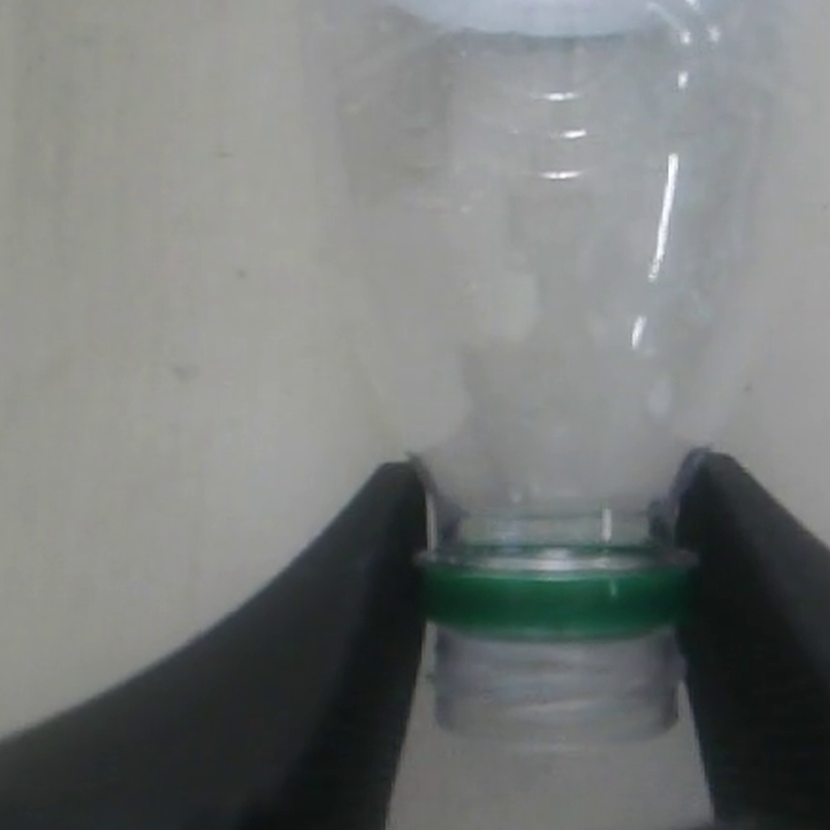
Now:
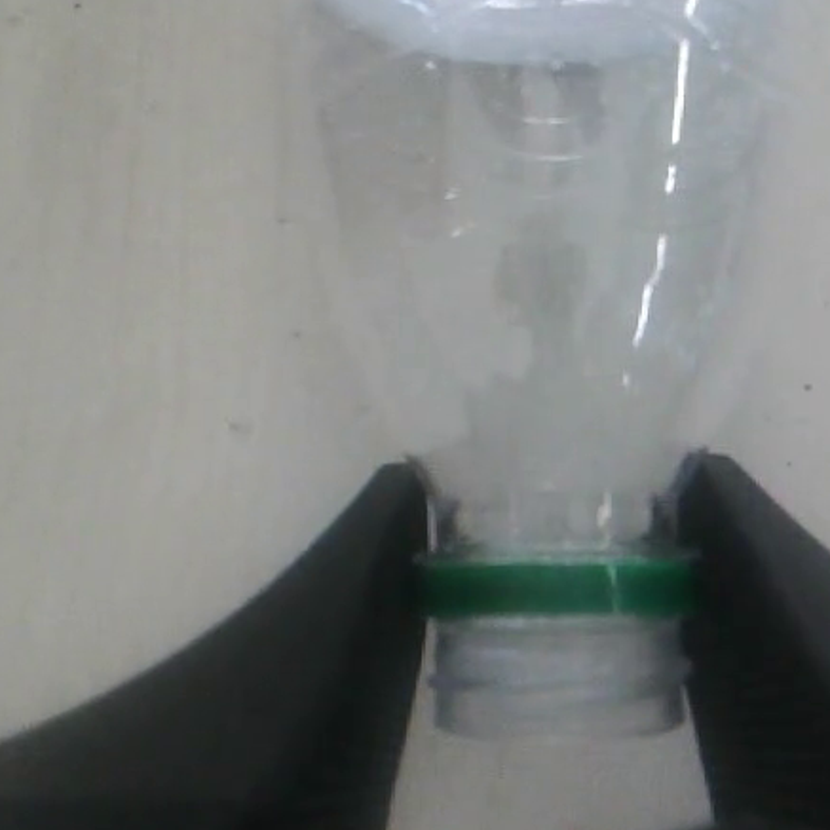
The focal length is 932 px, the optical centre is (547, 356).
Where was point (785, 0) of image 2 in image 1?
out of view
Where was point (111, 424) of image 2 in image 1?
[62, 362]
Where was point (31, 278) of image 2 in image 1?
out of view
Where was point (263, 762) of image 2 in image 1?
on the gripper
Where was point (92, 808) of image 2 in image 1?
on the gripper
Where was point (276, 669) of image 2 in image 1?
on the gripper
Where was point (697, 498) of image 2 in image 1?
on the gripper
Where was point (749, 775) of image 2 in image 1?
on the gripper
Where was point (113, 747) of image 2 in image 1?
on the gripper
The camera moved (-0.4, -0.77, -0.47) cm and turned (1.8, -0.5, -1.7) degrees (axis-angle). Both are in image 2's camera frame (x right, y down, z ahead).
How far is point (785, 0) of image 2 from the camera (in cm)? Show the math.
Same point in image 1: out of view, so can't triangulate
Estimated depth ≈ 16.7 cm
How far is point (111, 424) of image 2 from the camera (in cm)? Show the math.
Same point in image 1: (62, 362)
Lens distortion: small
Without the rotation = (62, 362) rotated by (-1.8, 0.5, 1.7) degrees = (72, 377)
Shift in y = 377 - 424 = -47 px
Pixels from centre = 377 - 356 = 21 px
Depth = (focal length · move down - pixels from centre · move ahead) / shift = (932 · (-0.77) - 21 · (-0.47)) / (-47) = (-717.64 - (-9.87)) / (-47) = -707.77 / (-47) = 15.1 cm
